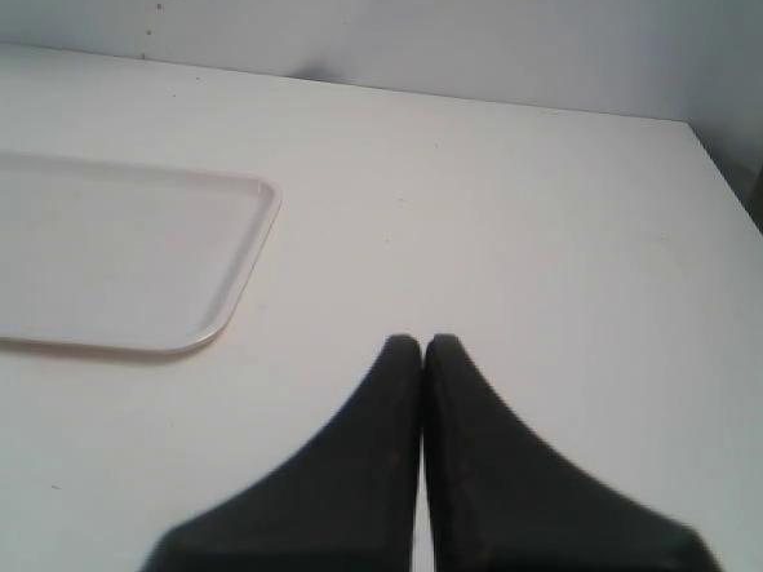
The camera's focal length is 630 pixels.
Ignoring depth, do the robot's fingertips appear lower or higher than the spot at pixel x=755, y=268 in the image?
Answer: Lower.
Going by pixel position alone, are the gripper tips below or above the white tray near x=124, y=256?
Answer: Below.
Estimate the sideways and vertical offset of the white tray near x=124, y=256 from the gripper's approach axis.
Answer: Left by 0.187 metres and down by 0.086 metres.
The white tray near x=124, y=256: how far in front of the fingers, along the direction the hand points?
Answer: Approx. 0.290 metres.
